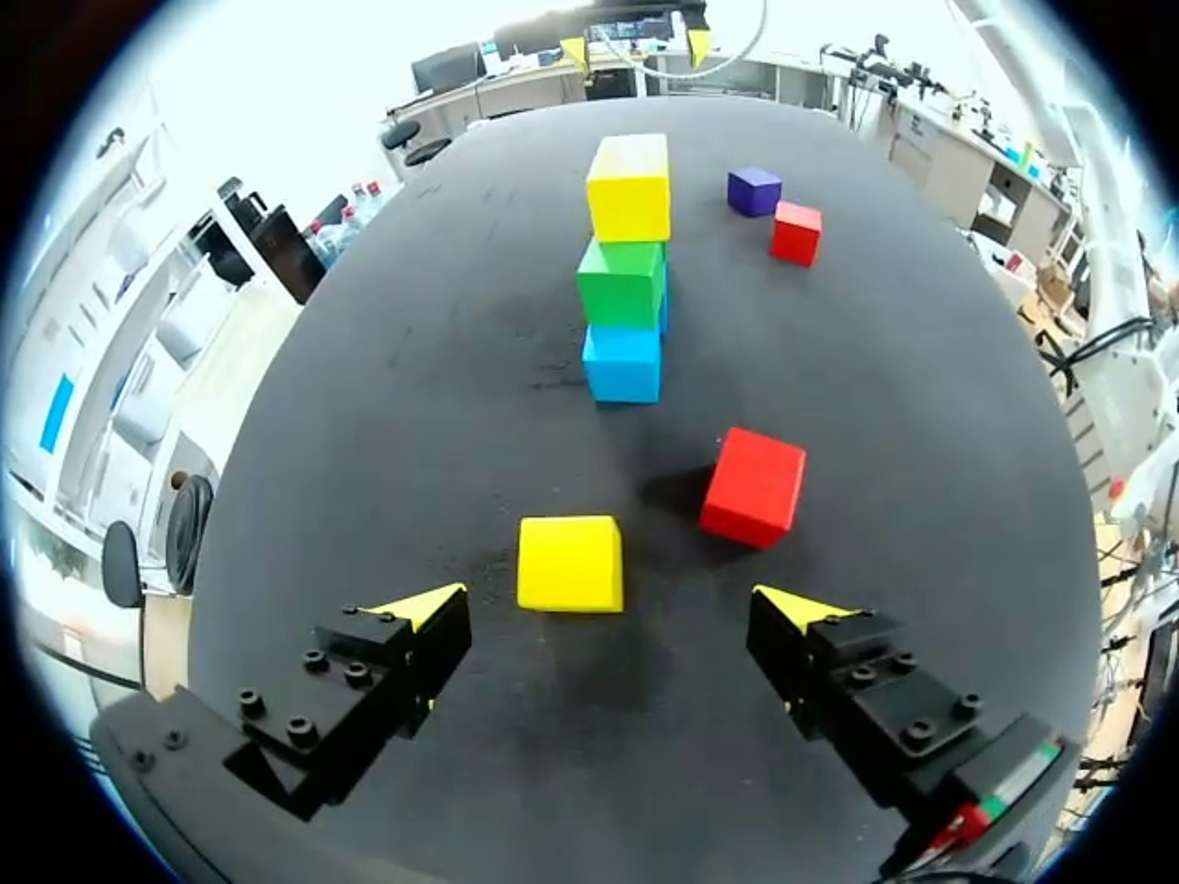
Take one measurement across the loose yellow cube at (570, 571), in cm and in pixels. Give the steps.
Actual span ≈ 3.1 cm
Edges: (570, 516), (570, 612)
Span in the image = 612 - 516 = 96 px
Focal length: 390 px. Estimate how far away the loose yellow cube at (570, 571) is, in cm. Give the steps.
Distance = focal length · actual span / span in the image = 390 · 3.1 / 96 = 12.6 cm
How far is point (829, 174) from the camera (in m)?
0.283
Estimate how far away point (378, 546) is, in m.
0.161
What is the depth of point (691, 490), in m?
0.156
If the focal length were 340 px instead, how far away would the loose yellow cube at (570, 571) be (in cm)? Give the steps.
Distance = focal length · actual span / span in the image = 340 · 3.1 / 96 = 11.0 cm
